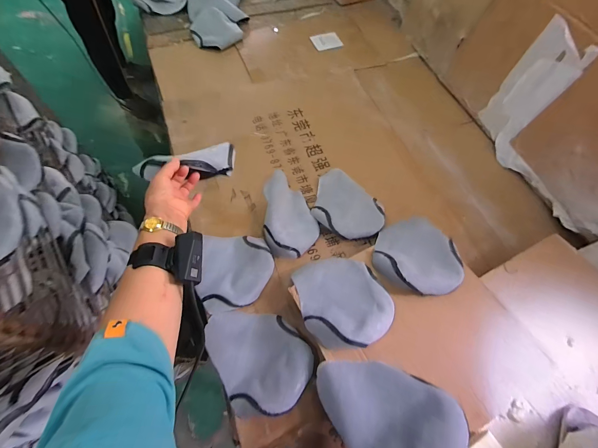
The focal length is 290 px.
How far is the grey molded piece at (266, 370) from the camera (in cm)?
69.4
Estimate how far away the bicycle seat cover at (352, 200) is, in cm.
91.5
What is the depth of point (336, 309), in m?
0.645
